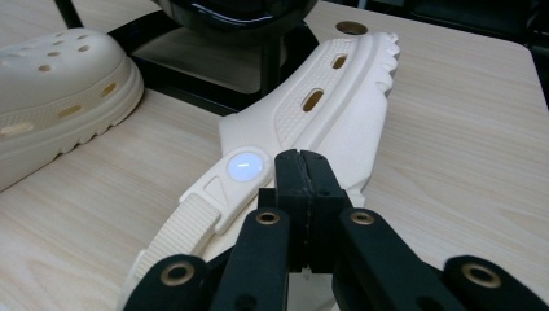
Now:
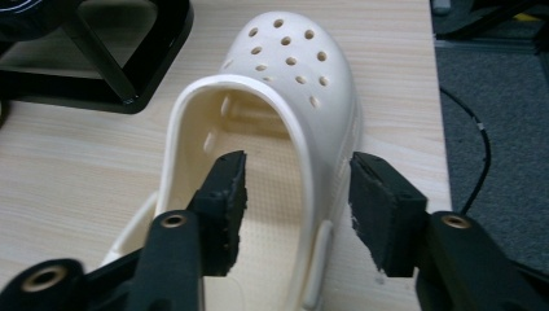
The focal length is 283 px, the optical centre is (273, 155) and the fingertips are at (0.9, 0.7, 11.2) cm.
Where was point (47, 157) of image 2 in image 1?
[179, 149]
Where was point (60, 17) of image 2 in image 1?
[265, 38]
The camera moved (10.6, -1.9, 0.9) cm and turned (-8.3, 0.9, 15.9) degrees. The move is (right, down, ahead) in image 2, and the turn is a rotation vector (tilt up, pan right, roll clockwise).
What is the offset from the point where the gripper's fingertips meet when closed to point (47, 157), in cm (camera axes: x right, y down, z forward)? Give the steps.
Match in image 1: (179, 149)
Lens distortion: small
With the camera's turn undone = (179, 149) rotated by (8.3, -0.9, -15.9) degrees = (170, 135)
Shift in x = 170 - 47 = 123 px
Pixels from centre = 170 - 273 = -103 px
Depth = (focal length * move right - pixels from centre * move ahead) / shift = (283 * 10.6 - (-103) * 0.9) / 123 = (2999.8 - (-92.7)) / 123 = 3092.5 / 123 = 25.1 cm
Right of the camera: about -20.4 cm
Down from the camera: about 0.2 cm
Offset = (right, down, depth) - fingertips = (-20.4, 0.2, 25.1) - (0.9, 0.7, 11.2) = (-21.3, -0.5, 13.9) cm
Between the fingers? no
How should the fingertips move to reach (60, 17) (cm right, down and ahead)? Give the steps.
Match in image 1: (265, 38)
Lens distortion: small
With the camera's turn undone = (265, 38) rotated by (8.3, -0.9, -15.9) degrees = (220, -5)
Shift in x = 220 - 60 = 160 px
Pixels from centre = 220 - 273 = -53 px
Depth = (focal length * move right - pixels from centre * move ahead) / shift = (283 * 10.6 - (-53) * 0.9) / 160 = (2999.8 - (-47.7)) / 160 = 3047.5 / 160 = 19.0 cm
Right of the camera: about -14.5 cm
Down from the camera: about -9.4 cm
Offset = (right, down, depth) - fingertips = (-14.5, -9.4, 19.0) - (0.9, 0.7, 11.2) = (-15.4, -10.1, 7.8) cm
Between the fingers? no
